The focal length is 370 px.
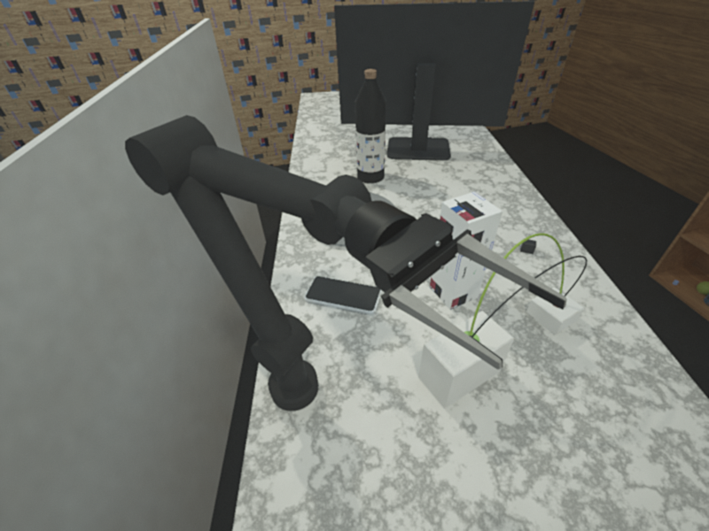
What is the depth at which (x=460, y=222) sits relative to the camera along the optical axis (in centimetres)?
62.7

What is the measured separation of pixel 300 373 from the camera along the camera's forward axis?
0.575 m

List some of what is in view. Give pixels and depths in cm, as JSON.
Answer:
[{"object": "monitor", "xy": [432, 65], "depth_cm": 109.8}, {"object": "phone", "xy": [343, 295], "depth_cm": 78.4}, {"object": "bottle", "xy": [370, 130], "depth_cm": 102.9}, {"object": "box", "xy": [462, 270], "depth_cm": 68.3}]

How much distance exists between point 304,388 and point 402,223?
0.362 metres

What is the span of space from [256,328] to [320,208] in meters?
0.197

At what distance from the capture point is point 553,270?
2.727 ft

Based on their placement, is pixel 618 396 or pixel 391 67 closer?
pixel 618 396

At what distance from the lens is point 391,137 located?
4.490 ft

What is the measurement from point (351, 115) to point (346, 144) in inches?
4.95

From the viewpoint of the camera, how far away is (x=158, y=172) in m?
0.369

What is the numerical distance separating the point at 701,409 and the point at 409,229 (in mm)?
613

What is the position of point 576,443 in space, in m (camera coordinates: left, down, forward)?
(-0.336, 0.270, 0.553)

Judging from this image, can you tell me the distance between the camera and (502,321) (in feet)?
2.388

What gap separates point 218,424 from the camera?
1.405 m

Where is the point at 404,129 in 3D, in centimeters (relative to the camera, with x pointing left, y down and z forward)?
(-19.8, -53.8, 144.4)

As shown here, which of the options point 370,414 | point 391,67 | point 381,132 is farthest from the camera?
point 391,67

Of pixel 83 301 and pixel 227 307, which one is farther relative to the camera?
pixel 227 307

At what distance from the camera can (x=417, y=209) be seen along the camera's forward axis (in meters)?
1.030
